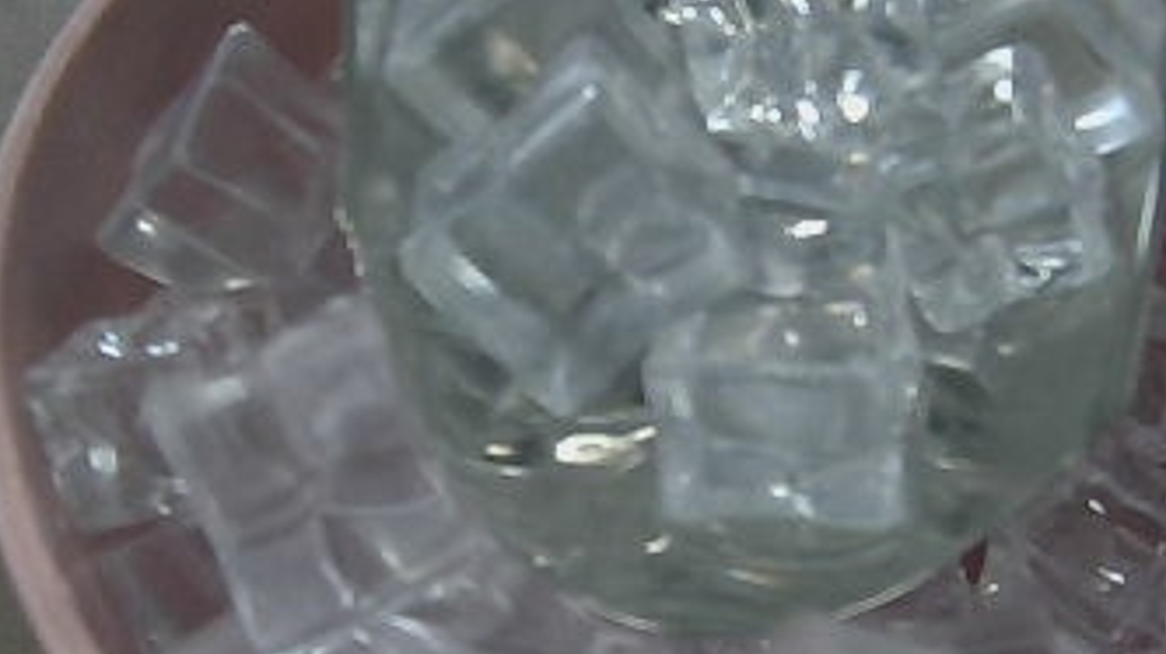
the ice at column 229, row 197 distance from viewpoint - 19.5 cm
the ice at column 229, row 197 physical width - 2.4 cm
